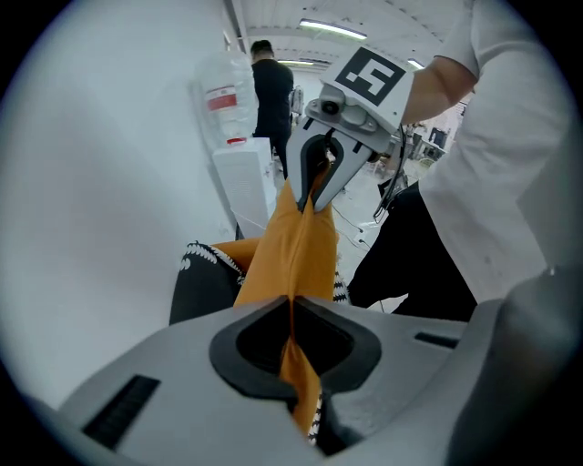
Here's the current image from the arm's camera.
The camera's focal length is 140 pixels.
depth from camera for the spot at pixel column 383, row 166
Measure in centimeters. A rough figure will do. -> 238 centimeters
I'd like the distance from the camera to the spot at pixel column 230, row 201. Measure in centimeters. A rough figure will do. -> 94 centimeters
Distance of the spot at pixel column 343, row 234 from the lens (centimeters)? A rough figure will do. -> 136 centimeters
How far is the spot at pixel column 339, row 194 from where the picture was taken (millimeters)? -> 1834 millimeters
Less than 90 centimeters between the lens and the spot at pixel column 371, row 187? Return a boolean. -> False
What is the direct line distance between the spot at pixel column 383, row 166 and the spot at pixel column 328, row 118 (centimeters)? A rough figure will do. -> 321 centimeters
